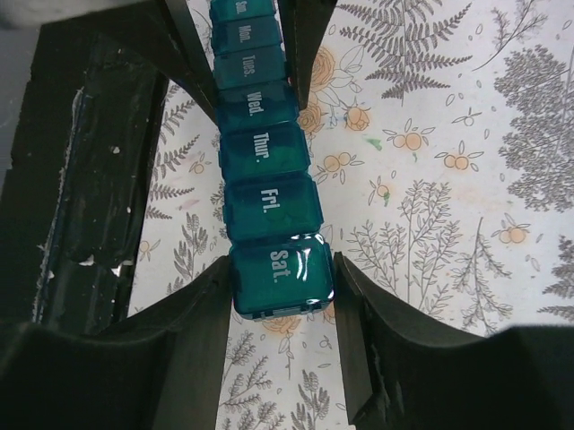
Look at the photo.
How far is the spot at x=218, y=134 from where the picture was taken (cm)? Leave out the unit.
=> 27.4
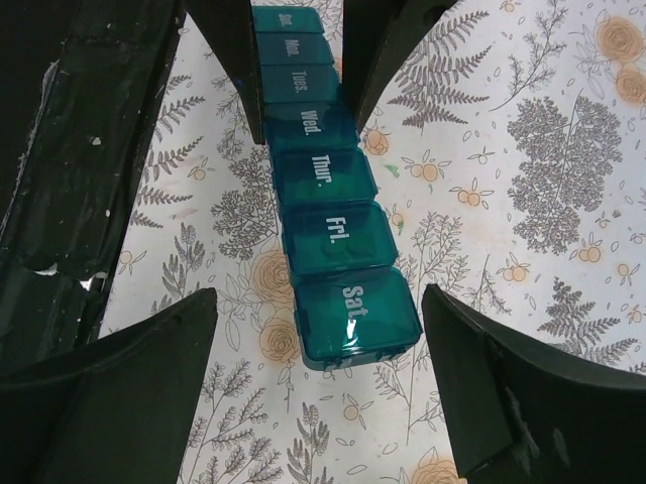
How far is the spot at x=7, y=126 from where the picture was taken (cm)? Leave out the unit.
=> 26.4
